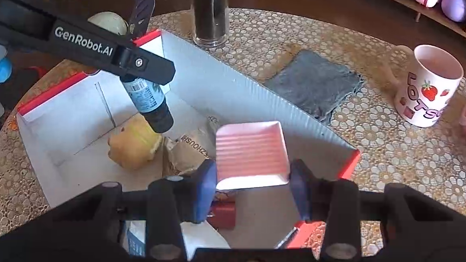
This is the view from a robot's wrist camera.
Prompt: In which direction, left or right, would the grey cloth located at (315, 85) travel across the frame if it were taken away from the middle?
Response: right

Prompt: Does a leftward nudge carry the grey cloth located at (315, 85) away from the centre or toward the centre of the image?
Response: toward the centre

